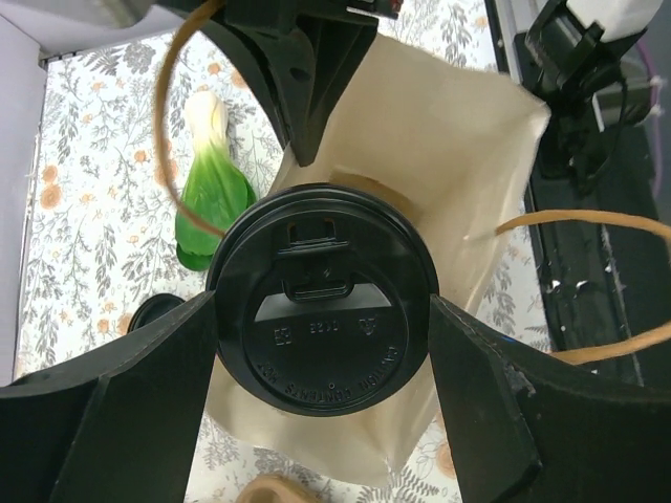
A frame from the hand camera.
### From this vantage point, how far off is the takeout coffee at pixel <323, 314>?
5.7 inches

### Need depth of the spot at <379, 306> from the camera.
5.6 inches

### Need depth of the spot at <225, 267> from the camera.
5.5 inches

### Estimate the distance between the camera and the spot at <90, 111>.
25.8 inches

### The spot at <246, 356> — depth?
5.9 inches

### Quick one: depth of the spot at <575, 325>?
17.3 inches

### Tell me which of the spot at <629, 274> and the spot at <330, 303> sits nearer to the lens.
The spot at <330, 303>

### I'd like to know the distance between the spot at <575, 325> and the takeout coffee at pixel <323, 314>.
15.9 inches

